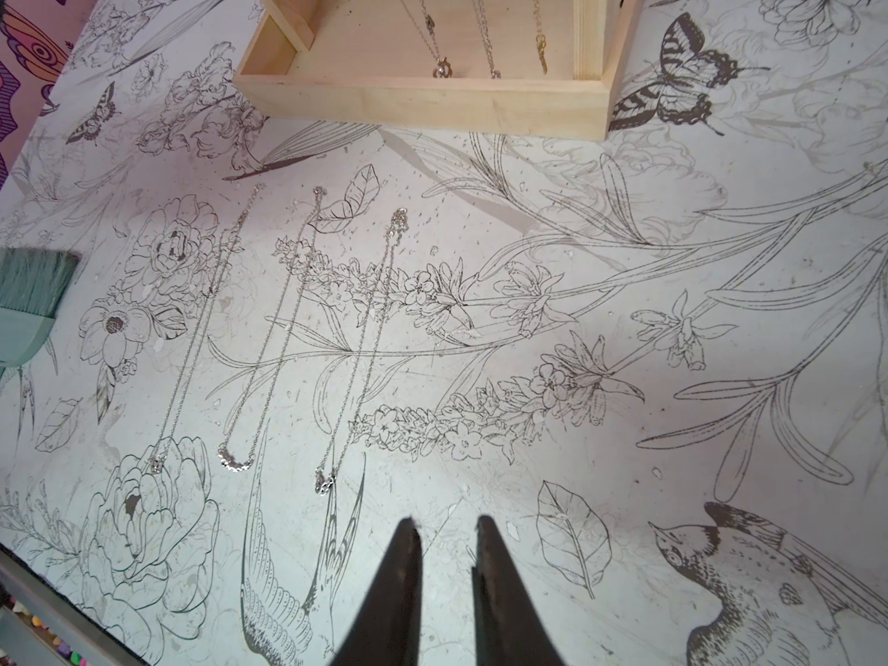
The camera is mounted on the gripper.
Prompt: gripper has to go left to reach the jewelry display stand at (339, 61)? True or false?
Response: True

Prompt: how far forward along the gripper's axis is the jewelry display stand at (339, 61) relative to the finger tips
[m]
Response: ~0.333 m

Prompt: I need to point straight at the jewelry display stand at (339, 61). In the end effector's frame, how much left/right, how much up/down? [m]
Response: 0.095 m left and 0.136 m up

